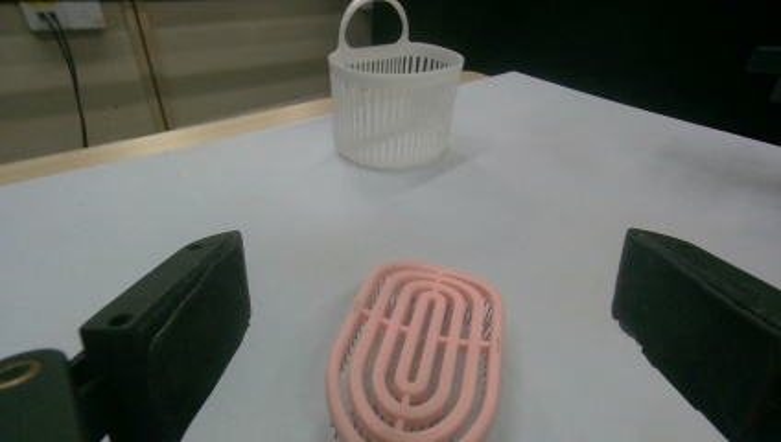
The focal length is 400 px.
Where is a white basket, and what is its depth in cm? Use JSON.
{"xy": [395, 105], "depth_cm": 34.3}
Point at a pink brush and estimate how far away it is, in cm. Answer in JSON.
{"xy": [419, 354], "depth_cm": 18.7}
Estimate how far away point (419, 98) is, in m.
0.35
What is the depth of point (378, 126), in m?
0.36
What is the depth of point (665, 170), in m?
0.44
